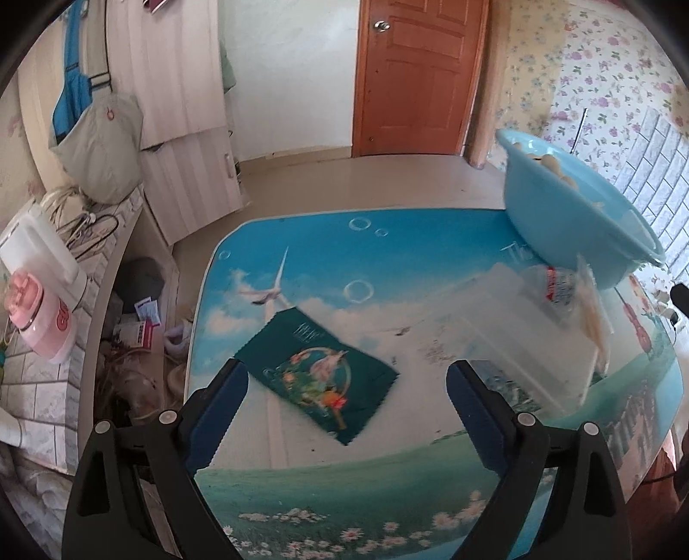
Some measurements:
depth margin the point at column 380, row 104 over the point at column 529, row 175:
108.2 cm
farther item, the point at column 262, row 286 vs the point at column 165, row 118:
The point at column 165, row 118
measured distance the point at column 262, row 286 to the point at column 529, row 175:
24.4 cm
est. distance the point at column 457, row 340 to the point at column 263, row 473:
14.2 cm
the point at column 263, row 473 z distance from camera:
10.8 cm
